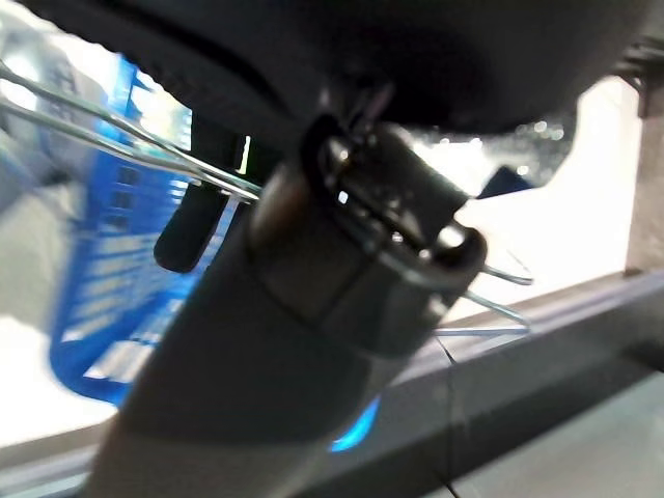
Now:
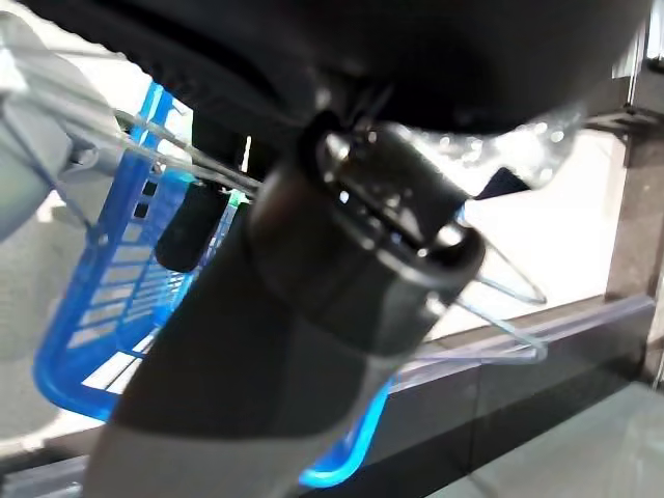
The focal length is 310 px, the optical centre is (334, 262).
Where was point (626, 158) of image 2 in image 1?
[639, 106]
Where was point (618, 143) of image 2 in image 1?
[629, 89]
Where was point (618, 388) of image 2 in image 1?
[638, 379]
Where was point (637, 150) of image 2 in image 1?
[653, 96]
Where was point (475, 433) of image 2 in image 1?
[450, 439]
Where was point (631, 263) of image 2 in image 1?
[651, 232]
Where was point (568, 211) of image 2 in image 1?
[567, 174]
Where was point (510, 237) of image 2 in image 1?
[493, 208]
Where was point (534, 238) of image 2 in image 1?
[525, 208]
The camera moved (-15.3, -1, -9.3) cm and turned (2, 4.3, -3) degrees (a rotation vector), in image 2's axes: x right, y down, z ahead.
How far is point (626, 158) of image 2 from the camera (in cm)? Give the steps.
Match in image 1: (639, 106)
Lens distortion: too large to triangulate
Estimated depth ≈ 96.8 cm
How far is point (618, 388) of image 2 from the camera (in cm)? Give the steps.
Match in image 1: (638, 379)
Lens distortion: too large to triangulate
Estimated depth ≈ 95.4 cm
